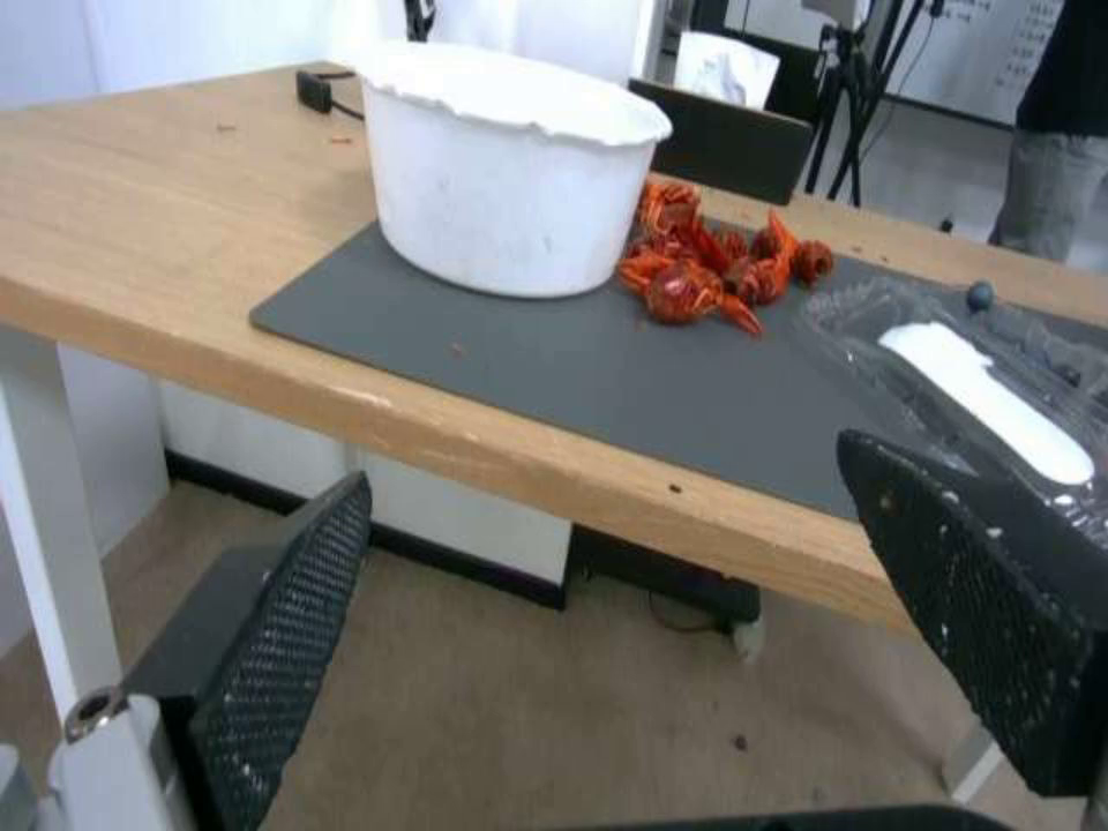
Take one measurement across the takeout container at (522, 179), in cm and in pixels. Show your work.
Physical size ≈ 17.5 cm
Edge pixels: (368, 140), (633, 207)
Size in the image = √((633 - 368)² + (207 - 140)²) = 273 px
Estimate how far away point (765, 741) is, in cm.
111.6
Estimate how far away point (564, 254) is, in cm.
36.3
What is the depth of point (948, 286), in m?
0.594
